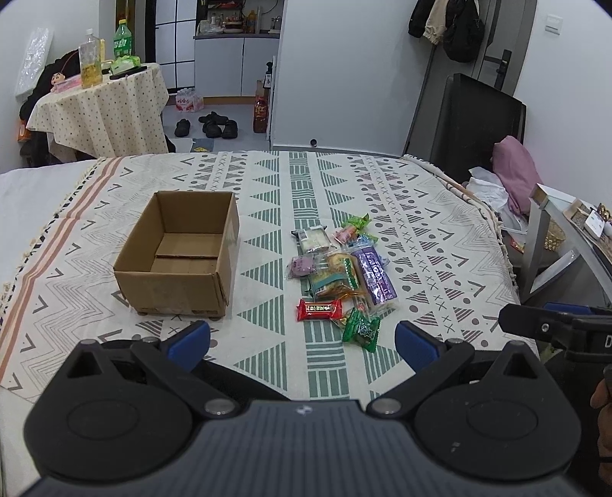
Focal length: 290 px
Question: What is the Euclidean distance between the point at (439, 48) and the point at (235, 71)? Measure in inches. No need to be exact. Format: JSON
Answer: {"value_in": 75}

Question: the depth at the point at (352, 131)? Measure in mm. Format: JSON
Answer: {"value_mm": 1731}

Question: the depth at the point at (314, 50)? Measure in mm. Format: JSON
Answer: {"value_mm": 1321}

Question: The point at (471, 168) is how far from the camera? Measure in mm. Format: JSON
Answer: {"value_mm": 824}

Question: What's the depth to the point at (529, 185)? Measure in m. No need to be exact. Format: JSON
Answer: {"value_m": 0.71}

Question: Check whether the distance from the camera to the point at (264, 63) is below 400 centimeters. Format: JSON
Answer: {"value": true}

